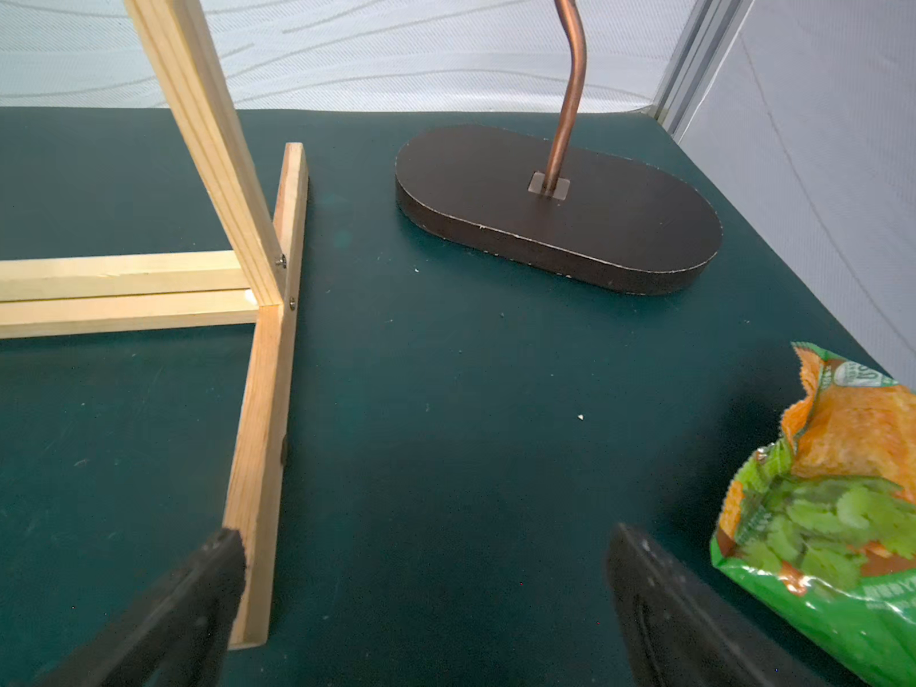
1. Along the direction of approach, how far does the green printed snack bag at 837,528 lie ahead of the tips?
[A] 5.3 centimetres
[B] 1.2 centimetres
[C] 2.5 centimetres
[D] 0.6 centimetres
C
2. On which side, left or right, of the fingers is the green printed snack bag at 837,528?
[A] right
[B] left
A
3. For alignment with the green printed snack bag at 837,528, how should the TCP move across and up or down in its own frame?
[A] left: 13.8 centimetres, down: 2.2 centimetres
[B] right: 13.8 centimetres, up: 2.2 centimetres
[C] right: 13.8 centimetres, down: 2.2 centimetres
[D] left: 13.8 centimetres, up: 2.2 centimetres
C
